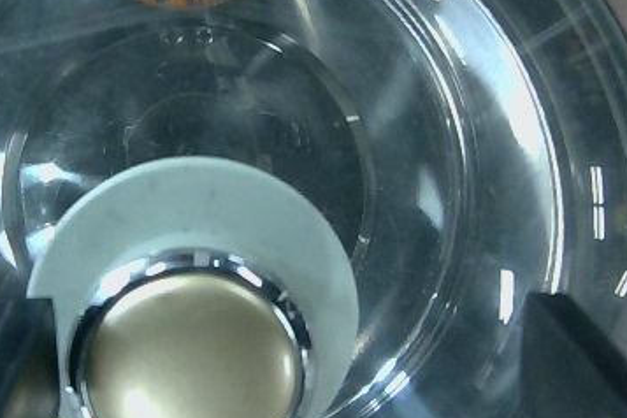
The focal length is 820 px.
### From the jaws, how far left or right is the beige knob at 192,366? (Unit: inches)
About 0.7 inches to the left, I think.

